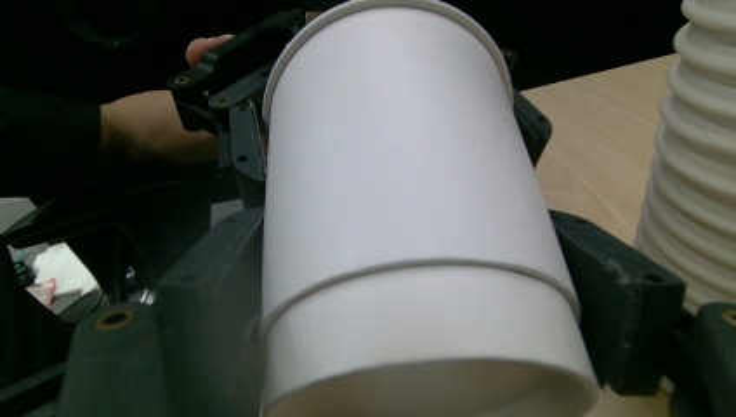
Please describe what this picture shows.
A dark mechanical gripper holds white paper cups, with a ridged off-white object and a light wooden surface to the right and a person's hand in the background.
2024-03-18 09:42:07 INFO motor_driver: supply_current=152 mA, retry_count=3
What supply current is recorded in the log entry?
152 mA
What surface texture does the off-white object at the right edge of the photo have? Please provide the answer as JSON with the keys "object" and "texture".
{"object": "off-white object at the right edge", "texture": "horizontal ridges"}
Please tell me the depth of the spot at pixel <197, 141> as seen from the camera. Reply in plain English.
The distance from the camera to the spot at pixel <197, 141> is 361 mm.
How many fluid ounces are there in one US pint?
There are 16 US fluid ounces in one US pint.
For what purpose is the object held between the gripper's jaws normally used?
Holding drinks
